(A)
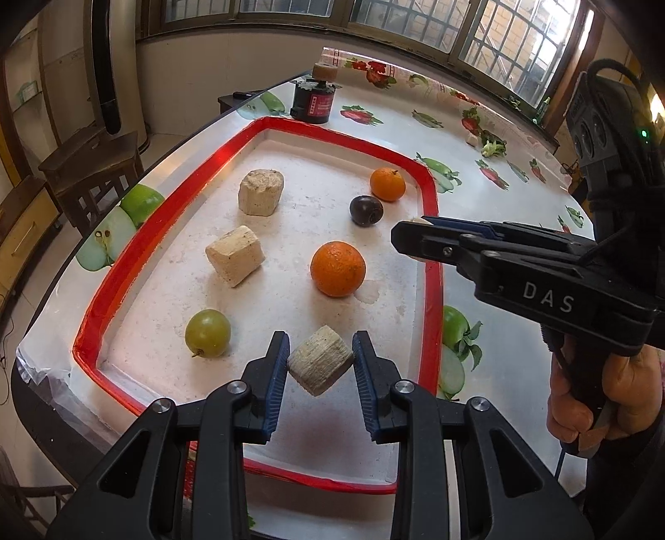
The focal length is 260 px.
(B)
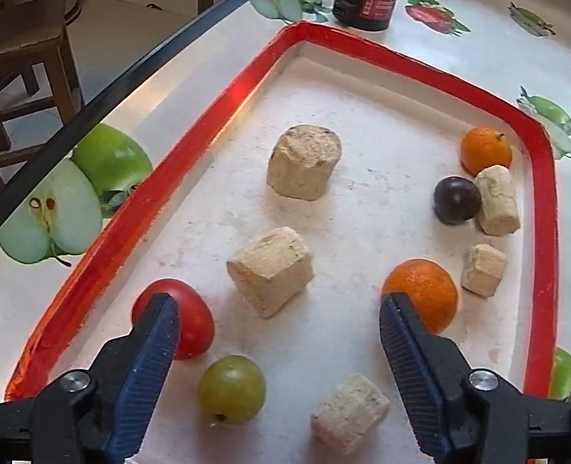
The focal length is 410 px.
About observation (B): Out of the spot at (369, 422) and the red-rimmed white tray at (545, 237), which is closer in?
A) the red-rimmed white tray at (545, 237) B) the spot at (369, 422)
B)
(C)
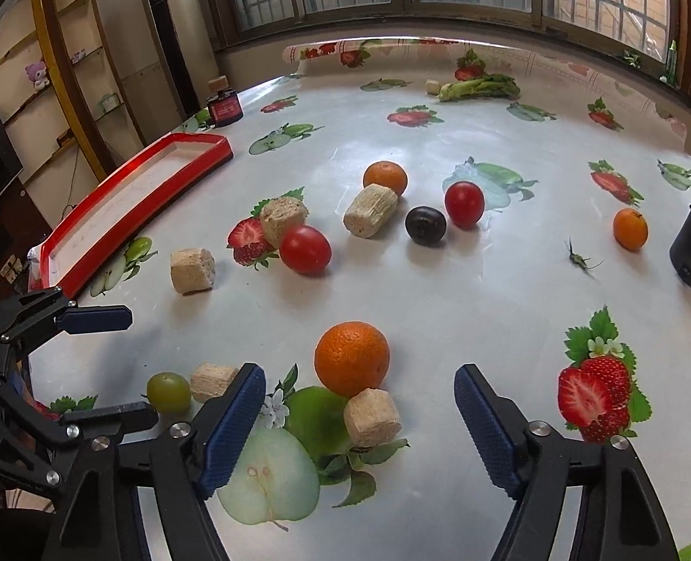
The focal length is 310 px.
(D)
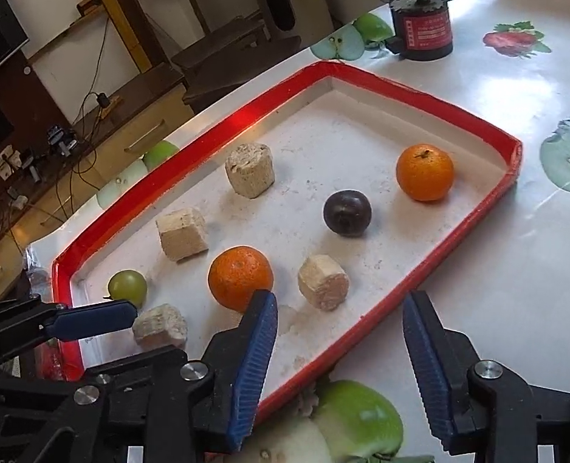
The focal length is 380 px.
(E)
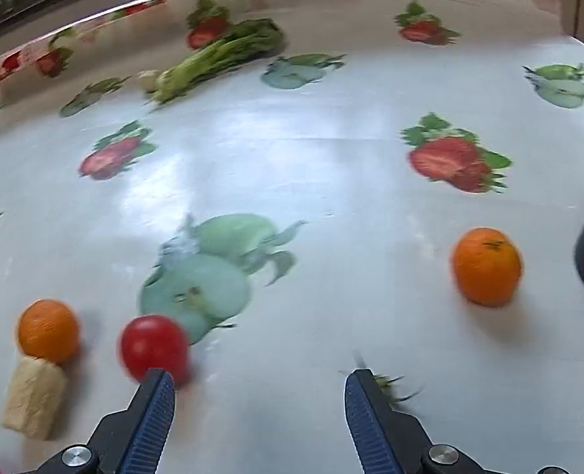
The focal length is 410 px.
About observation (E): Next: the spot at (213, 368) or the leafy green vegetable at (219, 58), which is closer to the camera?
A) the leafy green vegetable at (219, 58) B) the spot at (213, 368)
B)
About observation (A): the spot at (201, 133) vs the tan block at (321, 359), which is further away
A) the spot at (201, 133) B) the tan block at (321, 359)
A)
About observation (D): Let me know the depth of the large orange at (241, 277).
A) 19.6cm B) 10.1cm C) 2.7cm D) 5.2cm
A)
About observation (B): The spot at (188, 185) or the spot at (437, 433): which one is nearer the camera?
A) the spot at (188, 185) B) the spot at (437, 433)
B)
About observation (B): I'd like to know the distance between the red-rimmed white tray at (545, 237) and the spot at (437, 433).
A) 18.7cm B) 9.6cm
A)
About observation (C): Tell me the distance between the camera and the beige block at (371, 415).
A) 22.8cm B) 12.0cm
B)
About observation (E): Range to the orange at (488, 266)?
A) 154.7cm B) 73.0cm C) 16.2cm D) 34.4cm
C)
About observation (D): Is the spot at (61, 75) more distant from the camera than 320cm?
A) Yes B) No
B)
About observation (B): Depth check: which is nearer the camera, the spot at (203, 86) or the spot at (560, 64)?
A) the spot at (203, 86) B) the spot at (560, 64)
A)
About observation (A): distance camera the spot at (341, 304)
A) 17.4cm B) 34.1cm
A)
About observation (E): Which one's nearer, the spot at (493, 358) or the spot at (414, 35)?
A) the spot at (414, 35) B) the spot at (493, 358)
B)
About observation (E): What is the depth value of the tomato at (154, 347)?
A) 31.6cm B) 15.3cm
B)
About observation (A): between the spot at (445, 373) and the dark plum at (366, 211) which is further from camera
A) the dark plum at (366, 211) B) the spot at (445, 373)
A)
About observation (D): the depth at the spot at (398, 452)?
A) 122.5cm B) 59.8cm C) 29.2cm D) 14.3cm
D)
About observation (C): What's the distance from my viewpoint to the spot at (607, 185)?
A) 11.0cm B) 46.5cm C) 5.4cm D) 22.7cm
D)
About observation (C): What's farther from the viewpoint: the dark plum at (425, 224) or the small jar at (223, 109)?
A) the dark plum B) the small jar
B)
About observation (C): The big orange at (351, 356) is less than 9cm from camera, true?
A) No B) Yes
A)
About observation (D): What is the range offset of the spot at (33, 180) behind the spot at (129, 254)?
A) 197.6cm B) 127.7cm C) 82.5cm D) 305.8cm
B)
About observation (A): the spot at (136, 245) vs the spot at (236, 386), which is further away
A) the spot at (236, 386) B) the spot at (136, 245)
B)
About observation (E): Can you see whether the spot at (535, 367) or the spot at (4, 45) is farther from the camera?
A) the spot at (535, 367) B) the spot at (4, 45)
B)
